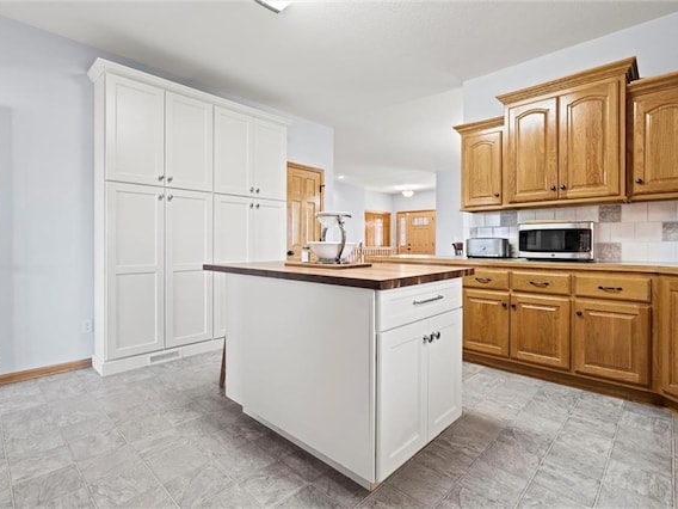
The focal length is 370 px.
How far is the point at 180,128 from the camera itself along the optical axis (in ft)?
10.9

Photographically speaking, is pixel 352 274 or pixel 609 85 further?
pixel 609 85

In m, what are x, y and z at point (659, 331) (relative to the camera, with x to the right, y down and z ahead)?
(1.98, 0.47, 2.29)

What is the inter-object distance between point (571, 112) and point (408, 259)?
1.76m

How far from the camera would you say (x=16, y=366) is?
107 inches

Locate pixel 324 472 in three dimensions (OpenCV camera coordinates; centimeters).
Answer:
(-7, 97, 163)

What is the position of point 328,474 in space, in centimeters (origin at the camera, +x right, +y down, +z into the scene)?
(-5, 97, 161)

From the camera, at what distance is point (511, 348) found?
290 centimetres

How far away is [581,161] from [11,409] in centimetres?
422

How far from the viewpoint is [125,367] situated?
2.97m

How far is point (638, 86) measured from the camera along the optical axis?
8.43ft

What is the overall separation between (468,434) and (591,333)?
1250 millimetres

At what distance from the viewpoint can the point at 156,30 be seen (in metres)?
2.88

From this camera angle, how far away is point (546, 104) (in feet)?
9.61

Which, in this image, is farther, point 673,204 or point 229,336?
point 673,204

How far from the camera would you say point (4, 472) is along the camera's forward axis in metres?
1.61

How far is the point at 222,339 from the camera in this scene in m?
3.70

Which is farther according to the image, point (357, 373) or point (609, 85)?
point (609, 85)

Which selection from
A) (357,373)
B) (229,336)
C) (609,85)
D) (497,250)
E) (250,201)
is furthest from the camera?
(250,201)

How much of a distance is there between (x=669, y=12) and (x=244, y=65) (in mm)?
3377

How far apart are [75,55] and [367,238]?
9108mm

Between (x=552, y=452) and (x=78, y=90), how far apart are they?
4.13 metres

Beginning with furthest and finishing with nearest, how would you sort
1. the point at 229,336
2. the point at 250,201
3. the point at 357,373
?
the point at 250,201, the point at 229,336, the point at 357,373
